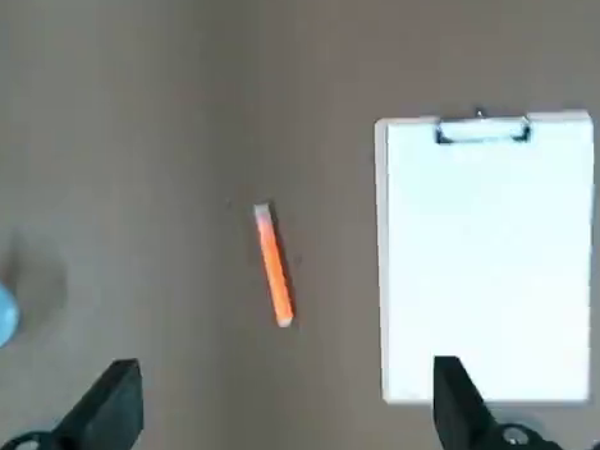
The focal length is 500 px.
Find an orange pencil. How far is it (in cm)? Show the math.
Position in the image: (270, 248)
Edges: (261, 203), (287, 326)
Span in pixels = √((287 − 261)² + (326 − 203)²) = 126 px
Actual span ≈ 13.6 cm
Depth = focal length × actual span / span in pixels = 500 × 13.6 / 126 = 54.0 cm
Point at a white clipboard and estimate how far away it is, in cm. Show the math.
Position in the image: (486, 197)
Edges: (379, 256), (590, 256)
Span in pixels = 590 − 379 = 211 px
Actual span ≈ 22.0 cm
Depth = focal length × actual span / span in pixels = 500 × 22.0 / 211 = 52.1 cm
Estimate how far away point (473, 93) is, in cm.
50.8
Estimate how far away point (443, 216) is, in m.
0.52
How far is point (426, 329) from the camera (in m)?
0.53
